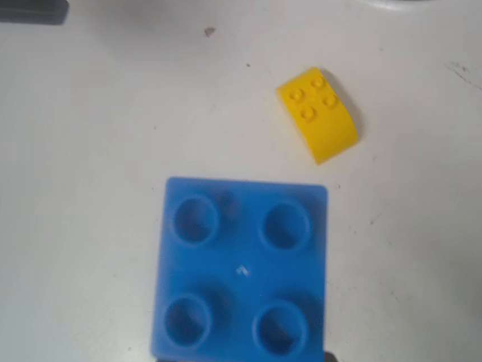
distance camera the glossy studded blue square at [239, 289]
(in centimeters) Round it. Approximately 7 centimeters.
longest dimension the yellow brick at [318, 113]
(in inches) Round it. Somewhere around 2 inches.
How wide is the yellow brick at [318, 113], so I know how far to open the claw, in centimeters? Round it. That'd be about 3 centimeters.
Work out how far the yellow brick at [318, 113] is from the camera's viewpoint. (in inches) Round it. 9 inches, roughly.
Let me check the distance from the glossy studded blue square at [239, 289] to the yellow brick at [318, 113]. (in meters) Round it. The distance is about 0.18 meters.
